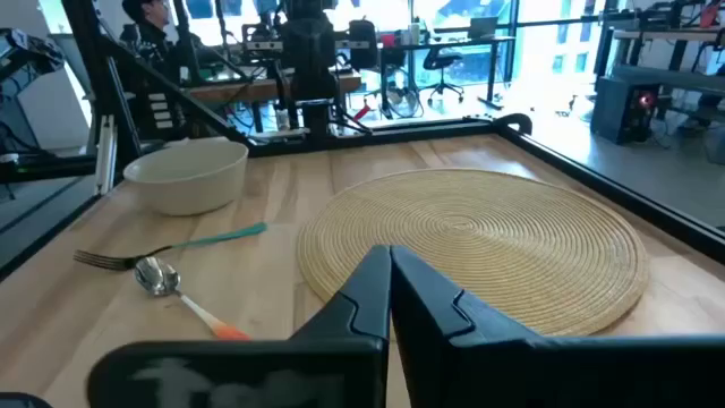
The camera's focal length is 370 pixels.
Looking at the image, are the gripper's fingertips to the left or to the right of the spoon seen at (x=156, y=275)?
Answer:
right
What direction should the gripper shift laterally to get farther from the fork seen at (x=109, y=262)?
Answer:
right
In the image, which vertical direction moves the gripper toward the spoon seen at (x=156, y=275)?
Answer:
down
